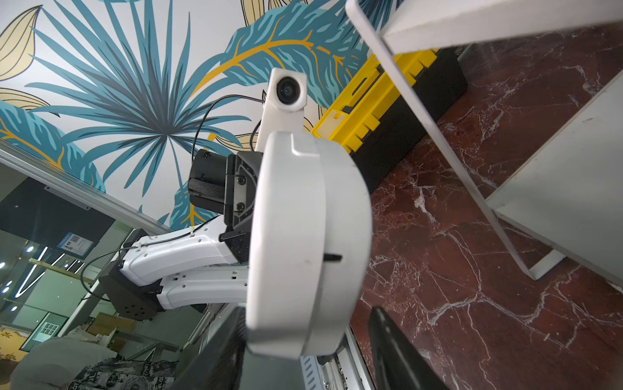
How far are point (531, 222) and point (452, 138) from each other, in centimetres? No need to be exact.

35 centimetres

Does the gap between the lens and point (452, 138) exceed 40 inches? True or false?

false

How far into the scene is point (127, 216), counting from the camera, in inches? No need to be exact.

24 inches

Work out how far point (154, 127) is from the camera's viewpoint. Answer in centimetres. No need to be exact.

55 centimetres

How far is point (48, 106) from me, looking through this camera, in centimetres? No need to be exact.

49 centimetres

